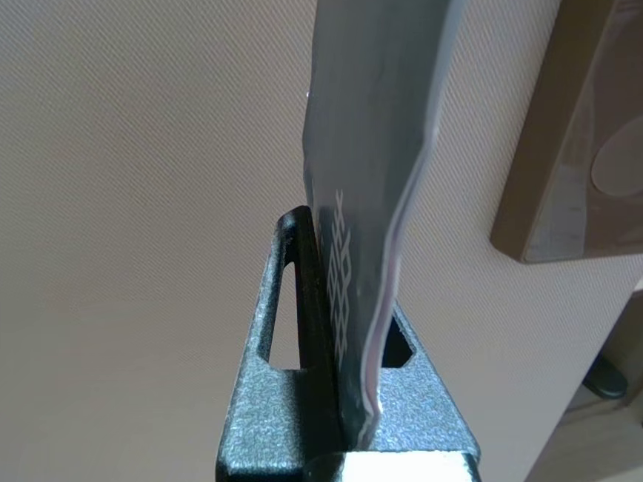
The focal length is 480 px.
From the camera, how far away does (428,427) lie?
0.07m

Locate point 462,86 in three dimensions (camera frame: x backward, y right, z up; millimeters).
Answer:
(-182, 51, 56)

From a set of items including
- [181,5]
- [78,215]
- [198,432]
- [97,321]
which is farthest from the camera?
[198,432]

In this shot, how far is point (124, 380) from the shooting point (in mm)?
219

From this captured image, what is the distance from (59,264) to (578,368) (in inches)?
11.84

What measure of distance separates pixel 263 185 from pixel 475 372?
7.15 inches

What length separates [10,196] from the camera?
6.14 inches

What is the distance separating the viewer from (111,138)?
156 mm

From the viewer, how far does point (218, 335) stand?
0.721 ft

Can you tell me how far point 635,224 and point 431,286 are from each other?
91 mm

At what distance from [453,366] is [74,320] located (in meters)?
0.20

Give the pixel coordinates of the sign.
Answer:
[375,154]

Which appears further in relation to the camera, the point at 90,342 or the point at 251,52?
the point at 90,342

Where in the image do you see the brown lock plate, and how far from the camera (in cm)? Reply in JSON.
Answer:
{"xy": [618, 118], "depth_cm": 19.3}

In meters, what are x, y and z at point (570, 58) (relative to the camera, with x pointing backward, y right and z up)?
(-0.179, 0.087, 0.064)

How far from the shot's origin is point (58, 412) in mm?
220

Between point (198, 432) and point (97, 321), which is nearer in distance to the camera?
point (97, 321)

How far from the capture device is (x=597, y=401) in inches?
43.39

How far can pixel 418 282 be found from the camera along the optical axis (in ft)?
0.77
